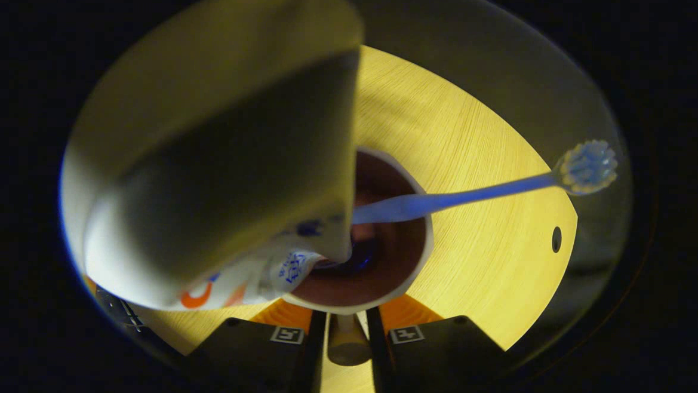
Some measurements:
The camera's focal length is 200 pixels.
how far away is the spot at pixel (442, 256) from the camera in this shot
Roughly is fine. Reply in plain English.
Answer: 17 cm from the camera.
how far away is the spot at pixel (264, 306) from the camera in this shot
Roughly is fine. Reply in plain English.
Answer: 14 cm from the camera.
how far away is the spot at pixel (497, 164) from the camera in this shot
Roughly is fine. Reply in plain English.
Answer: 20 cm from the camera.
how far away is the spot at pixel (487, 120) from the camera in this shot
Roughly is fine. Reply in plain English.
Answer: 22 cm from the camera.
how far away is the spot at pixel (482, 259) from the camera in this shot
Roughly is fine. Reply in plain English.
Answer: 17 cm from the camera.
how far away is the spot at pixel (441, 290) from the camera in this shot
Roughly is fine. Reply in plain English.
Answer: 16 cm from the camera.
Tell me how far into the scene the spot at pixel (449, 247) sits, measured from the camera. Roughly is fine. Reply in plain English.
Answer: Somewhere near 17 cm.
